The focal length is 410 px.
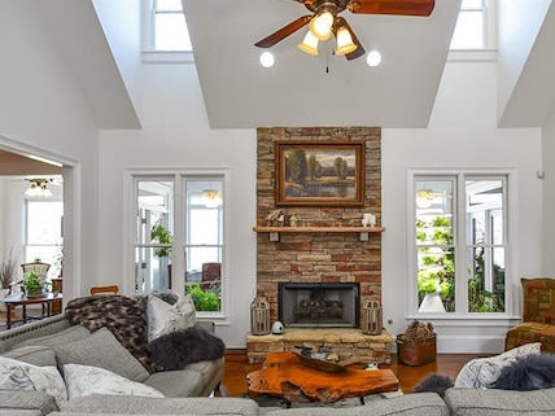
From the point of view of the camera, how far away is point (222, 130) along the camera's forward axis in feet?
16.9

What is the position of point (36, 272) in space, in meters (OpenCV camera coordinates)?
(-4.03, 1.11, 7.44)

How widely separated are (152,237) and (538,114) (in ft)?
16.2

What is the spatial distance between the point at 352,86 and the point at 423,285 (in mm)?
2563

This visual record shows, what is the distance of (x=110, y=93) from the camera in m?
4.89

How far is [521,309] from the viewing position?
458 centimetres

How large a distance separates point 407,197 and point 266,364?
8.84ft

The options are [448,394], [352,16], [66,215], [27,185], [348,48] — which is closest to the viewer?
[448,394]

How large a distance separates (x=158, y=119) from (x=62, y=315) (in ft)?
9.11

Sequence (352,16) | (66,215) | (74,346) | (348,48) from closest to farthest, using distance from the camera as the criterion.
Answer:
(74,346) → (348,48) → (352,16) → (66,215)

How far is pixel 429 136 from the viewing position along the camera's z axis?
4870 millimetres

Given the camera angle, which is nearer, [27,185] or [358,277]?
[358,277]

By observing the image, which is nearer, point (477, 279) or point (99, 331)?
point (99, 331)

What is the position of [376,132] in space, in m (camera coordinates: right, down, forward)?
(1.22, -0.91, 4.92)

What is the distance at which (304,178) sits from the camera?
4.98 m

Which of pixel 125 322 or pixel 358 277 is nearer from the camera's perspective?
pixel 125 322

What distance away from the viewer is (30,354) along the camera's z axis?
7.37 feet

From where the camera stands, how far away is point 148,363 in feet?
9.95

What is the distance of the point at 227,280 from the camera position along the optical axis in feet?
16.6

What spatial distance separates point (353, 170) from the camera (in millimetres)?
4928

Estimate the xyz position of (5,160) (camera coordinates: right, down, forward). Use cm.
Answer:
(-320, -56, 531)

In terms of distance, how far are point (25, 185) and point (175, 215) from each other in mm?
5130

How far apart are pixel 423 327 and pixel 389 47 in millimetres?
3082
